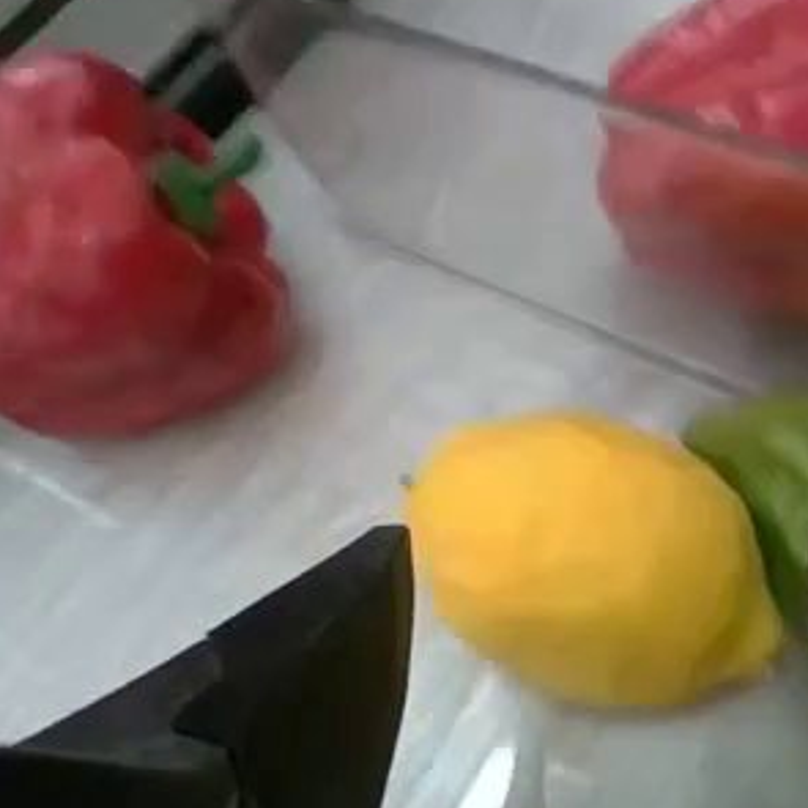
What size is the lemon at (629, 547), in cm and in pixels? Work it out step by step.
Real span ≈ 5.6 cm
Edges: (436, 607), (745, 512)
Span in the image = √((745 − 436)² + (607 − 512)²) = 323 px
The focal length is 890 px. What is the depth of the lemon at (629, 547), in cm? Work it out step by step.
Depth = focal length × real span ÷ span in the image = 890 × 5.6 ÷ 323 = 15.4 cm
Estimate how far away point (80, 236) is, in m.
0.16
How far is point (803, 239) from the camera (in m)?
0.16
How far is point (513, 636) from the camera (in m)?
0.15
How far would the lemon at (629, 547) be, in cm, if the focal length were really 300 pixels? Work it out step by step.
Depth = focal length × real span ÷ span in the image = 300 × 5.6 ÷ 323 = 5.2 cm
